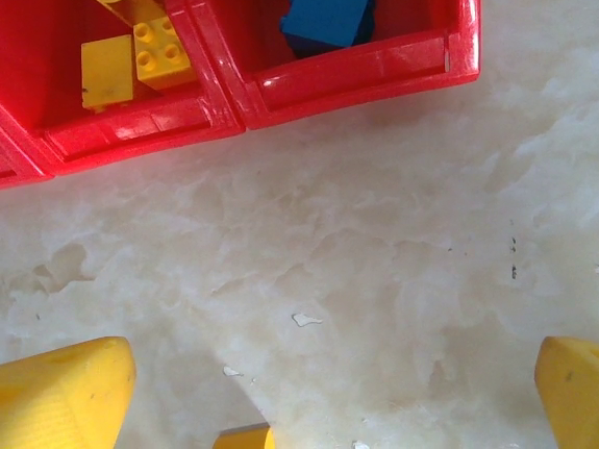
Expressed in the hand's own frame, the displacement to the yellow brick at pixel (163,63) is 9 centimeters left, 5 centimeters up and 15 centimeters forward.
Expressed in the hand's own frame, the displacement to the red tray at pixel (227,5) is 5 centimeters left, 7 centimeters up and 14 centimeters forward.
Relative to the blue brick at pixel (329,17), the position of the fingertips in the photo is lower.
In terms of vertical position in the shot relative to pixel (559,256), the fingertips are further down.
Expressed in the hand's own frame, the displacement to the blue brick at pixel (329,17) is 0 centimeters left, 7 centimeters up and 16 centimeters forward.
